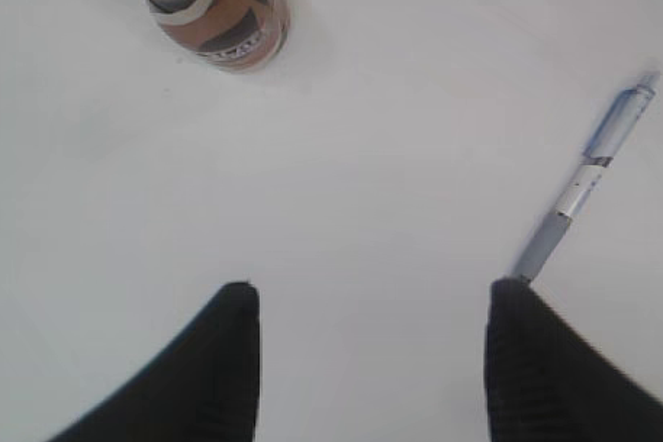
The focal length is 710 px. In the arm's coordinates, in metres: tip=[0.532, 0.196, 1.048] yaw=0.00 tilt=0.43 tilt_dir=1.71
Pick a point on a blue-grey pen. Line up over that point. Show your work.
Blue-grey pen: pixel (630, 103)
Spot straight below the gripper: (397, 232)
Offset right in the image ≈ 0.126 m
Offset up in the image ≈ 0.073 m
Image right, in the arm's axes = (cos(yaw), sin(yaw)) = (cos(0.00), sin(0.00)) = (1.000, 0.000)
Image up, in the arm's axes = (-sin(yaw), cos(yaw)) = (0.000, 1.000)
Move = offset right × image right + offset up × image up = 0.126 × (1.000, 0.000) + 0.073 × (0.000, 1.000) = (0.126, 0.073) m
Target = tip + move = (0.532, 0.196) + (0.126, 0.073) = (0.658, 0.269) m
Distance to move = √(0.126² + 0.073²) = 0.146 m
Lined up before moving (within 0.02 m)? 0.146 ≥ 0.02, so no
